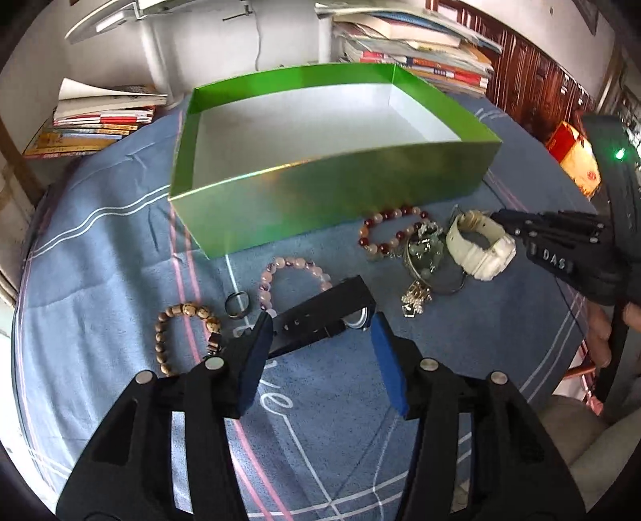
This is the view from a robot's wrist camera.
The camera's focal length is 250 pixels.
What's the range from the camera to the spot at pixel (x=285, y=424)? That's 5.0 in.
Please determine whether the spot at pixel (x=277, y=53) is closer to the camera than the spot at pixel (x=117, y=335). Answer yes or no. No.
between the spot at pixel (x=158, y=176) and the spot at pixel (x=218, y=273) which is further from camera Probably the spot at pixel (x=158, y=176).
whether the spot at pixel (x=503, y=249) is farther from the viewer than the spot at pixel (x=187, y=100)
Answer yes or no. No.
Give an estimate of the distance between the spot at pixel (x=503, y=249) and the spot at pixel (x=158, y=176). It comes to 14.1 in.
